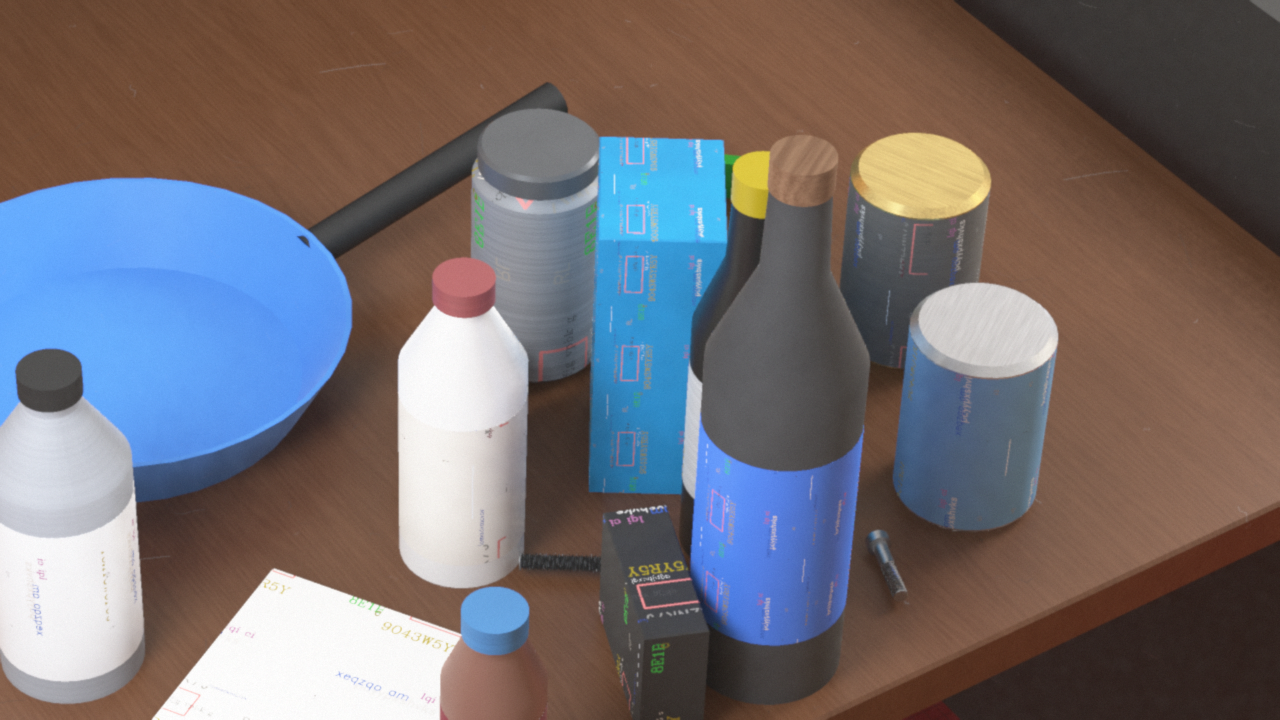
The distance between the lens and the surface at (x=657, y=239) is 1.7 m.
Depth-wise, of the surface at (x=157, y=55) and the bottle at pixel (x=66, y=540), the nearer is the bottle at pixel (x=66, y=540).
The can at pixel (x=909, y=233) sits 1.9 m from the camera.
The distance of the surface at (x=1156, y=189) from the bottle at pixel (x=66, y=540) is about 0.7 m.
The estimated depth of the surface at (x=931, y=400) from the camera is 1.8 m.
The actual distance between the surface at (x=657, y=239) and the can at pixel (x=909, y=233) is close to 0.2 m.
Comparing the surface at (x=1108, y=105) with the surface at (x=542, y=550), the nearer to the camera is the surface at (x=542, y=550).
